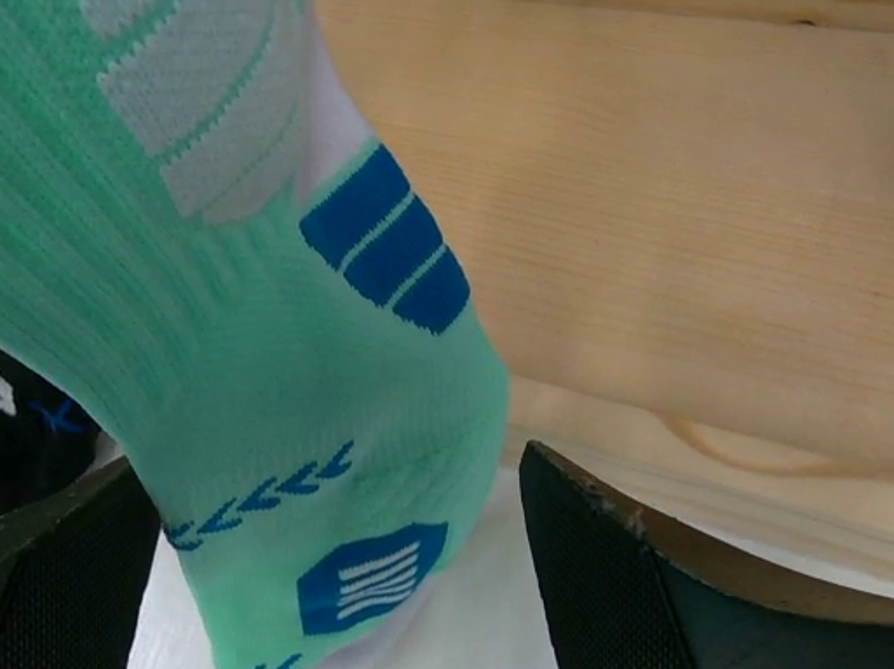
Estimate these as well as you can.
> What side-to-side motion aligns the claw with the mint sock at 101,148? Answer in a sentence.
Lining my fingers up with the mint sock at 101,148 takes a sideways move of 2.3 cm left.
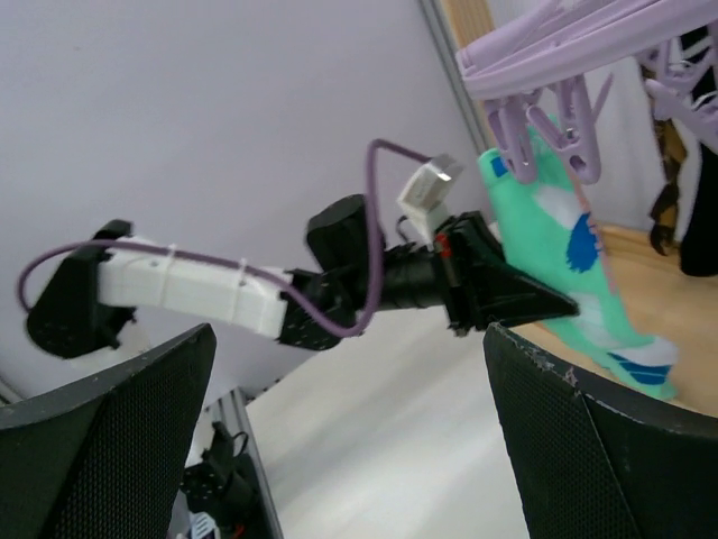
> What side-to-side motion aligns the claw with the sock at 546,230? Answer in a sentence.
Lining my fingers up with the sock at 546,230 takes a sideways move of 15.4 cm right.
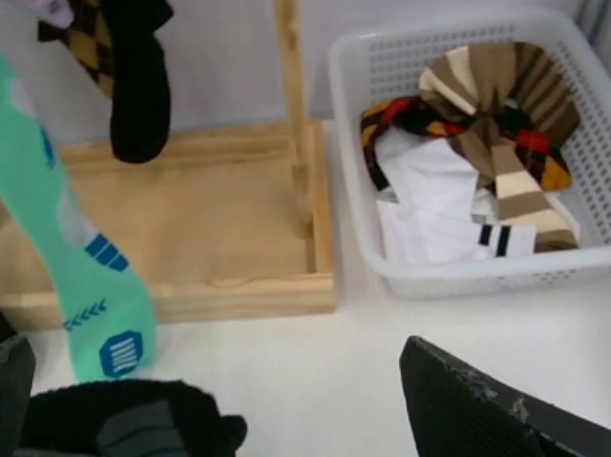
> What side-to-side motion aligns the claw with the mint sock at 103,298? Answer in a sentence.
Lining my fingers up with the mint sock at 103,298 takes a sideways move of 10.5 cm left.
